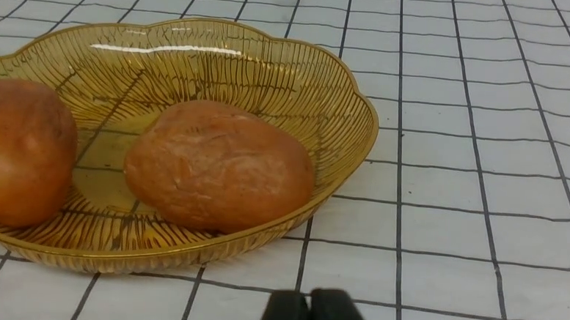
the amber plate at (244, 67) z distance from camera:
46 cm
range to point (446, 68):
52 cm
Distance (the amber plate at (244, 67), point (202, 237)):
16 cm
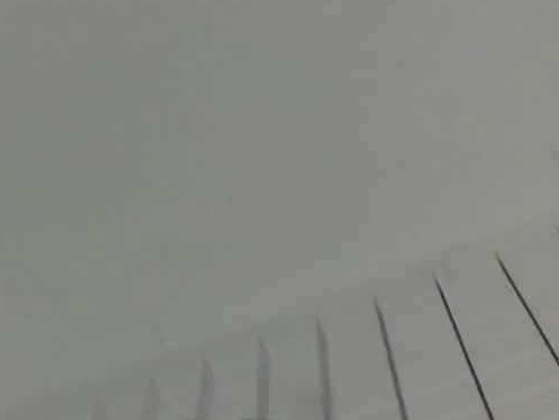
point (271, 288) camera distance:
62 cm
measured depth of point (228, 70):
57 cm
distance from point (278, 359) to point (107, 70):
19 cm
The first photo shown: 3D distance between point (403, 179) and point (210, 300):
14 cm
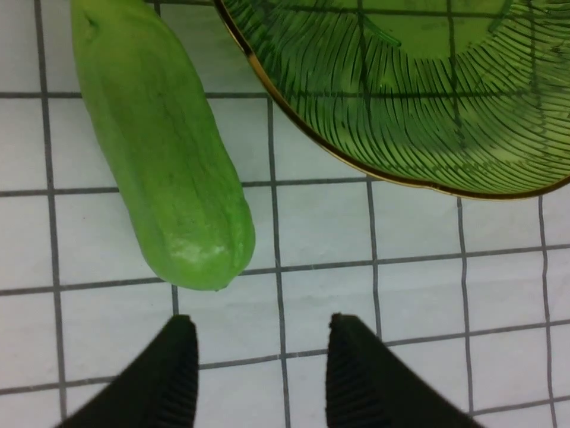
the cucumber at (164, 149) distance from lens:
19 cm
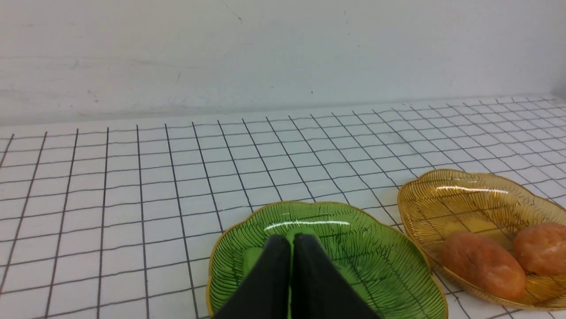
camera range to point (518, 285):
43 cm
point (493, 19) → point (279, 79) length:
48 cm
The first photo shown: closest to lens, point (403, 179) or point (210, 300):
point (210, 300)
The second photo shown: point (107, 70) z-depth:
56 cm
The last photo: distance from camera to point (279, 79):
79 cm
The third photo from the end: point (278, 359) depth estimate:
59 cm
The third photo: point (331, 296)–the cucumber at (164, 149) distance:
11 cm
